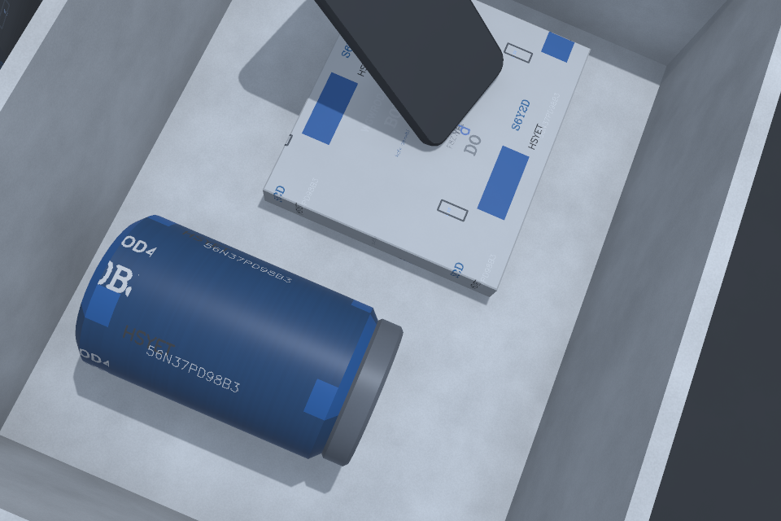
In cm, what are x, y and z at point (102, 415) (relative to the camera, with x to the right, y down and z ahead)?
(-16.4, 8.8, 44.2)

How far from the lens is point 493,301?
0.479m

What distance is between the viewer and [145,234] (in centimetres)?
39.0

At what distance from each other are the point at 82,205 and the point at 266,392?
146 mm

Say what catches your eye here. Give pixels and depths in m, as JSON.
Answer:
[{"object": "box", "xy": [420, 185], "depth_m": 0.468}]

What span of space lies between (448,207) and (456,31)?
10.2 cm

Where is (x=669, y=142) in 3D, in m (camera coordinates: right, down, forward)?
(0.159, -0.067, 0.443)

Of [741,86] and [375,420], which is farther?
[375,420]

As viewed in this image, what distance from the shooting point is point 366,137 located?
18.58 inches

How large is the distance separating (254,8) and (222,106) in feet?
0.236

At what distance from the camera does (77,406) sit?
0.442 m

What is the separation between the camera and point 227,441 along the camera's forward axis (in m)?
0.445

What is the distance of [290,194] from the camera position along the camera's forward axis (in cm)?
45.9

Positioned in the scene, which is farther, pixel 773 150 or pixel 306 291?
pixel 773 150

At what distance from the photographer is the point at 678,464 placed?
0.469 m

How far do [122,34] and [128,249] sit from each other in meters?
0.105

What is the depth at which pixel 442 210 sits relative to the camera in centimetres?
46.6
